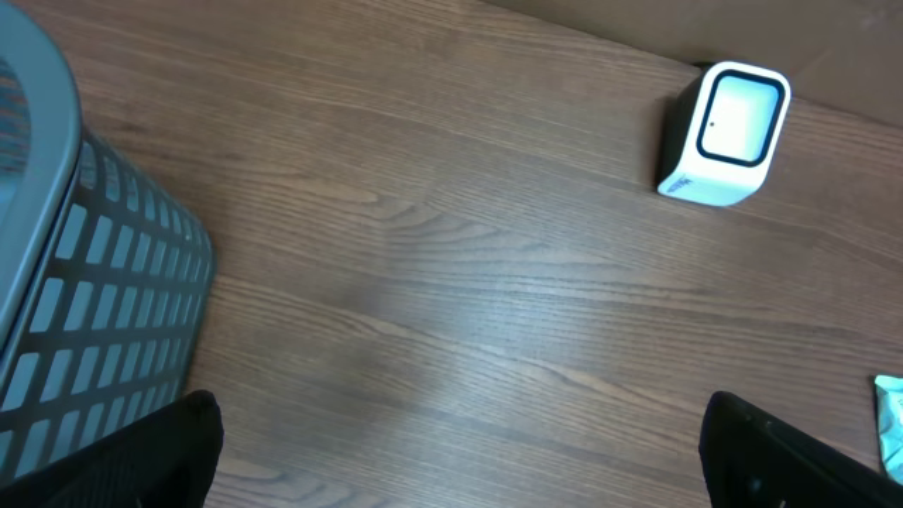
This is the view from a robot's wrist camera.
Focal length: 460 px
Q1. Report the distance the grey basket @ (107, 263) lies ahead of the fingertips along the gripper's heading. Roughly is fine.
A1. 6 in.

Q2. Where's the grey basket relative to the claw, left or right?
A2. Left.

